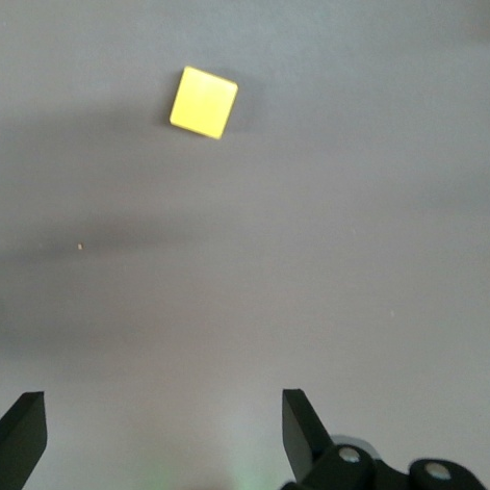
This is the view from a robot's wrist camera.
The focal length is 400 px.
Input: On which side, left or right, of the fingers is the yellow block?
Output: right
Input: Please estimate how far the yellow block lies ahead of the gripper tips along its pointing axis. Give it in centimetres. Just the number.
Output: 21.3
